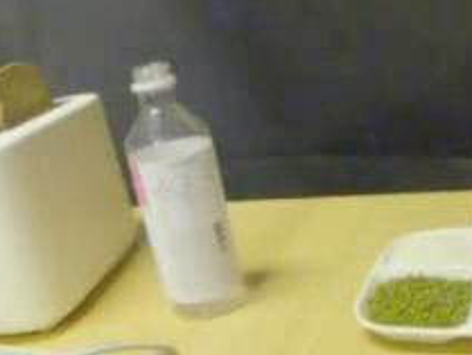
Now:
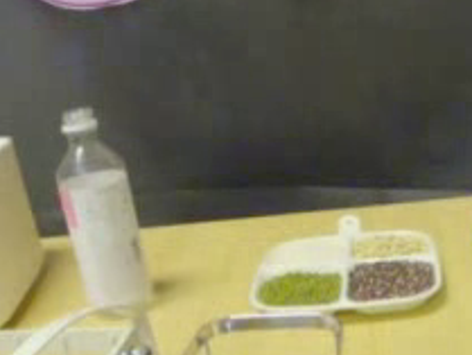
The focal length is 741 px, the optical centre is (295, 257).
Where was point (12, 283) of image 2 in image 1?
[86, 263]
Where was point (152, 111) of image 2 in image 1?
[280, 66]
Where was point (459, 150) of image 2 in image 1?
out of view
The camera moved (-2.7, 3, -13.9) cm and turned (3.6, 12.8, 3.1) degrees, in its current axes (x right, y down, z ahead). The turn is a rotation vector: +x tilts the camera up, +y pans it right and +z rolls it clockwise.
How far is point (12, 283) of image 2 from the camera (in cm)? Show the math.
In image 1: (86, 263)
Lens distortion: too large to triangulate
Depth ≈ 67.8 cm
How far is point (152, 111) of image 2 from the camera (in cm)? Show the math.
In image 1: (280, 66)
Lens distortion: too large to triangulate
Depth ≈ 98.0 cm
